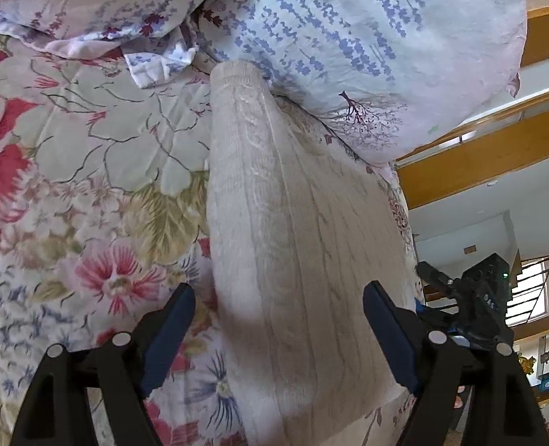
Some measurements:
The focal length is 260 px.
the floral bedspread at [70, 181] distance to camera: 8.7cm
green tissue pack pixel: can't see any green tissue pack
the surface at [479, 336] z distance from camera: 20.1cm
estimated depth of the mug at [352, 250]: can't see any mug
